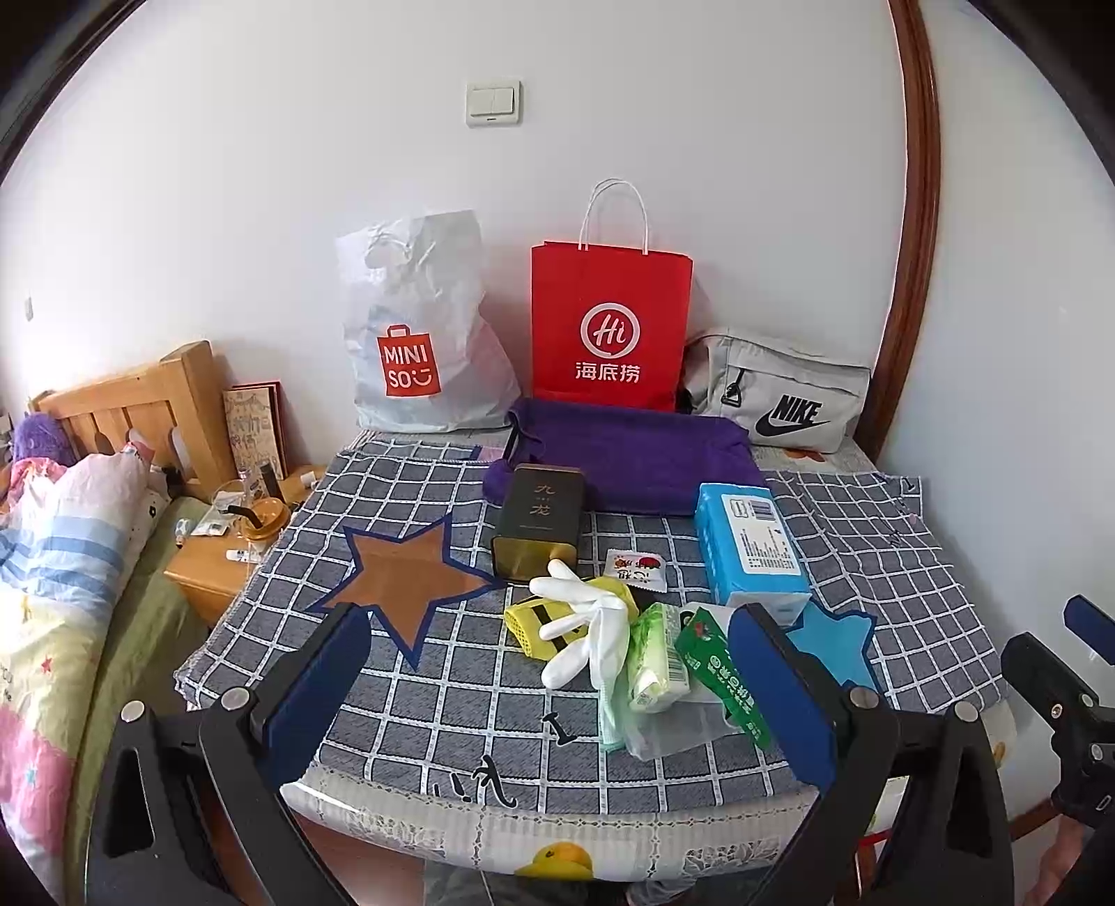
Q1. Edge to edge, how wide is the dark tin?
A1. roughly 76 millimeters

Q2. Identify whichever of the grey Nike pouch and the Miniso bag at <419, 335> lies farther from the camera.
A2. the grey Nike pouch

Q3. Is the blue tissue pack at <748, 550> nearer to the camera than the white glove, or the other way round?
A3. the white glove

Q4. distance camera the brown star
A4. roughly 406 millimeters

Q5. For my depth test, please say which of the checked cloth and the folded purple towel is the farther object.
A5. the folded purple towel

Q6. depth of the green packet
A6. roughly 273 millimeters

